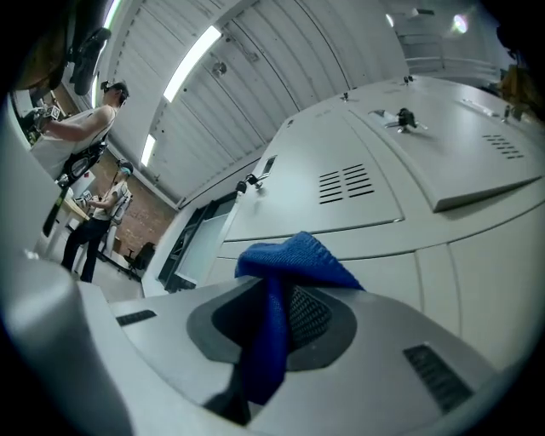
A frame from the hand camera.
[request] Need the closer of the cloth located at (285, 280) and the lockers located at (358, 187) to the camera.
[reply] the cloth
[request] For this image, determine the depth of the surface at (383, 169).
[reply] 131 mm
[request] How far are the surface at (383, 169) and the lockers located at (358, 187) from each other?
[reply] 46 mm
